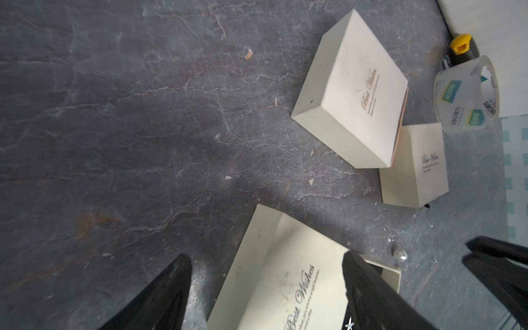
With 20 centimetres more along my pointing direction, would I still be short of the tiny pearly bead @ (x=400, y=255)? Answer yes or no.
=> no
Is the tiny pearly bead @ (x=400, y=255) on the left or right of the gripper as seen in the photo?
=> Right, I think.
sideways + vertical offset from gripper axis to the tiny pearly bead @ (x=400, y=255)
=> The gripper should go 15.6 centimetres to the right and 10.1 centimetres down.
